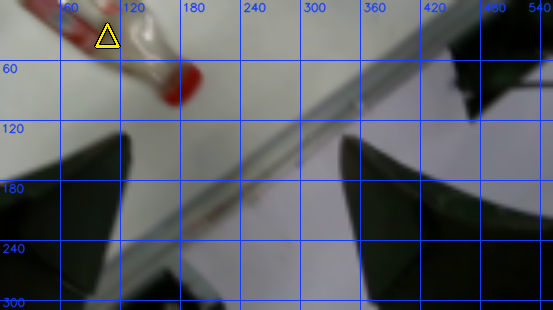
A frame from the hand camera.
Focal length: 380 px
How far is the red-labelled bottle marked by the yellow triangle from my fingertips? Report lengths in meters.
0.179

